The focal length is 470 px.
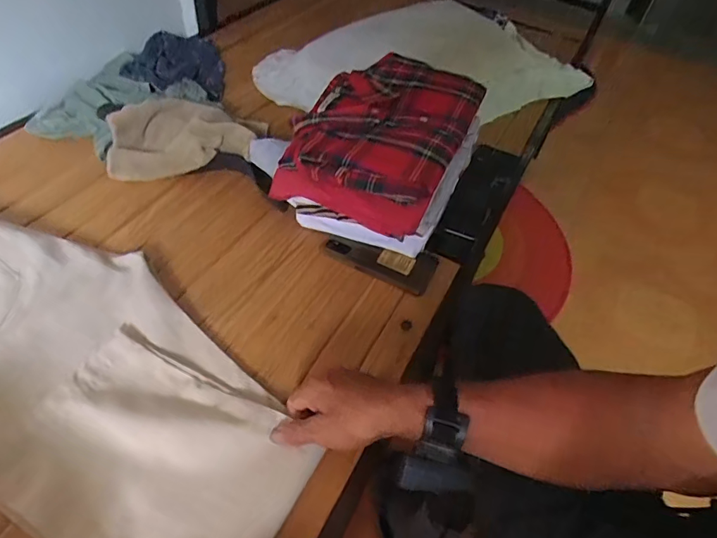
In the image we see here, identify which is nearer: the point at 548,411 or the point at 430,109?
the point at 548,411

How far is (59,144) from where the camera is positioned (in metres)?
0.782

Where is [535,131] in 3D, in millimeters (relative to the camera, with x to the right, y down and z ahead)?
(457, -354, 1207)

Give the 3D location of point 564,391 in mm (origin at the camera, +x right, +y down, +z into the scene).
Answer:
(171, 102, 388)

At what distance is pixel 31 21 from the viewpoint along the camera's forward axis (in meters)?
1.033

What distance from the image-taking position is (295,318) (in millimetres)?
619

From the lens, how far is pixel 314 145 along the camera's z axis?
60.8cm

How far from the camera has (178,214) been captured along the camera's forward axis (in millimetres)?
694

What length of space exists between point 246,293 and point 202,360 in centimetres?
11.8

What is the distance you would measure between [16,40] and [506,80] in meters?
1.090

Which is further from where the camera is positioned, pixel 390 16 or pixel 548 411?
pixel 390 16

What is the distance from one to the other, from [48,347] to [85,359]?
0.154ft

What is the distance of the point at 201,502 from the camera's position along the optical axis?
1.438ft

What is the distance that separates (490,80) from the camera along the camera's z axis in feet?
3.368

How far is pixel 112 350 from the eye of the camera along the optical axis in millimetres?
527

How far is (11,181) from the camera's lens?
75.1cm

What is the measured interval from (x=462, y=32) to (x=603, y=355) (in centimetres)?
82.4

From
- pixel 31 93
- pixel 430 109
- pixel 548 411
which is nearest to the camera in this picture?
pixel 548 411

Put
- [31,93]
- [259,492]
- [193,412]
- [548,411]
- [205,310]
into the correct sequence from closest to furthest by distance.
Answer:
[548,411], [259,492], [193,412], [205,310], [31,93]

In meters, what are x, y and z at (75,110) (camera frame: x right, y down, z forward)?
(-0.463, -0.260, 0.766)

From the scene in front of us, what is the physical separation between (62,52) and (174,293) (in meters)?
0.842

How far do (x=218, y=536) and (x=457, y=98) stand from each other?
637mm

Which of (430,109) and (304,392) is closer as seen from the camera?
(304,392)
